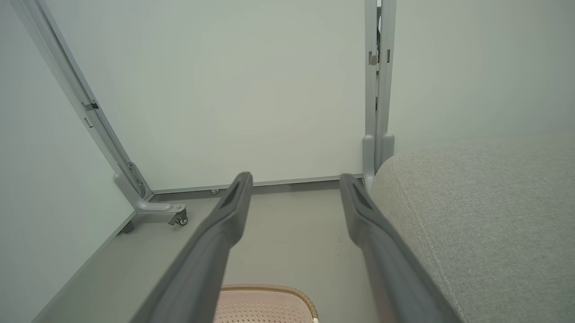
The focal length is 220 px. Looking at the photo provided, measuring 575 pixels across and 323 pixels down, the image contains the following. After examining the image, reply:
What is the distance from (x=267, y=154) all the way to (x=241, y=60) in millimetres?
333

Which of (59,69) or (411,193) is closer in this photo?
(411,193)

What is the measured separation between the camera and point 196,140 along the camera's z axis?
840 millimetres

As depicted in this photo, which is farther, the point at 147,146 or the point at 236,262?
the point at 147,146

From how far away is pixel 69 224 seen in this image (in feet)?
2.102

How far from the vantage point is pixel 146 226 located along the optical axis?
916 mm

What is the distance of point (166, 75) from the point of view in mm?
723

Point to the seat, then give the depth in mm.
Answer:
(485, 206), 275 mm

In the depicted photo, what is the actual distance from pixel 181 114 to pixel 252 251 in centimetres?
53.8

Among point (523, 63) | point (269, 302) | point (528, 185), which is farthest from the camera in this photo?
point (523, 63)

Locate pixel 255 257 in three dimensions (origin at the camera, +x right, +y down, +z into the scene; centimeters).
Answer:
(-9.7, 30.3, 69.3)

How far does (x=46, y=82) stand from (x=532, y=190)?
110.3 cm

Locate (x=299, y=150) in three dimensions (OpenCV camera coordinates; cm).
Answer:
(4.8, -4.1, 81.4)

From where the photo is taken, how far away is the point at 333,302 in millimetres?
536

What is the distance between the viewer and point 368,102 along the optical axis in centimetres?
70.2

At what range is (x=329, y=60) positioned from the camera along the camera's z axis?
2.145 ft

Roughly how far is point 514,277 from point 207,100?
0.806 meters

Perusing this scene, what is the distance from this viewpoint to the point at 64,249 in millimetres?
621
